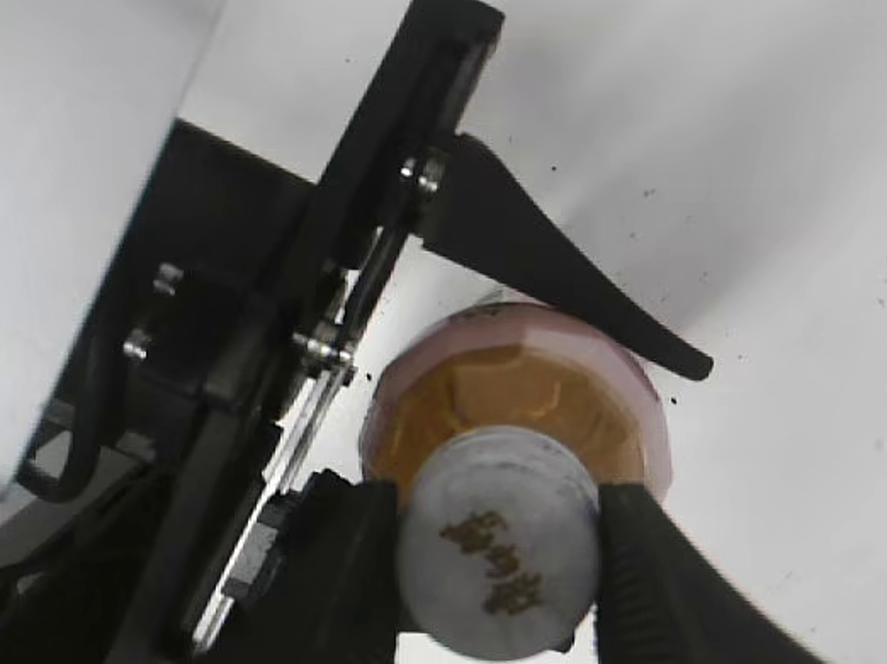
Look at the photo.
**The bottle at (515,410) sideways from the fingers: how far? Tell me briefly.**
0.3 cm to the right, approximately.

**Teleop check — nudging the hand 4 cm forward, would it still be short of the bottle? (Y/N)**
N

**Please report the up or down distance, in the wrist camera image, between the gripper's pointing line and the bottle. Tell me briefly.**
Offset is 0.8 cm up.

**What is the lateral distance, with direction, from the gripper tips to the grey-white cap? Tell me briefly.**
For the grey-white cap: 0.1 cm to the left.

